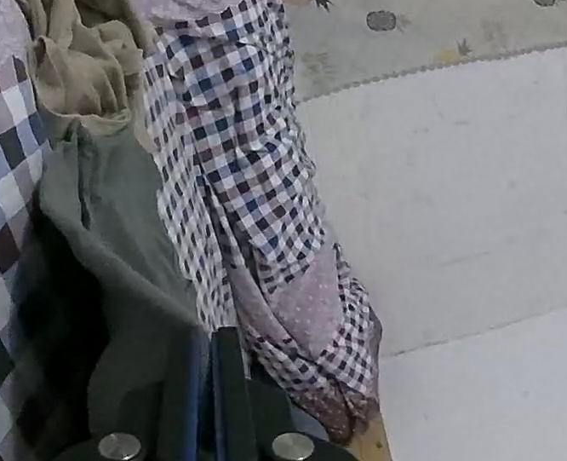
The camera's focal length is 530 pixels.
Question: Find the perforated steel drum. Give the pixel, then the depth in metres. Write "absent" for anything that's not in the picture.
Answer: absent

